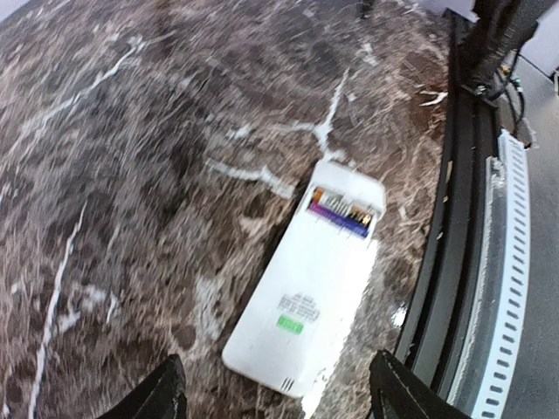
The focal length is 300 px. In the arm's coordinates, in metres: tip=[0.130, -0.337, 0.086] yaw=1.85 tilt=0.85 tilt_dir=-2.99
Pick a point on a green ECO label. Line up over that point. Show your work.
Green ECO label: pixel (286, 323)
Where the gripper would land: (260, 357)
Offset right in the picture ≈ 0.014 m
Offset up in the picture ≈ 0.020 m
Picture right, in the arm's axes = (cos(yaw), sin(yaw)) = (cos(1.85), sin(1.85)) = (-0.276, 0.961)
Picture up, in the arm's axes = (-sin(yaw), cos(yaw)) = (-0.961, -0.276)
Move = offset right × picture right + offset up × picture up = 0.014 × (-0.276, 0.961) + 0.020 × (-0.961, -0.276) = (-0.023, 0.008) m
New position = tip + move = (0.130, -0.337) + (-0.023, 0.008) = (0.107, -0.329) m
Distance to move = √((-0.023)² + 0.008²) = 0.024 m
Lined up already (within 0.02 m)? 0.024 ≥ 0.02, so no
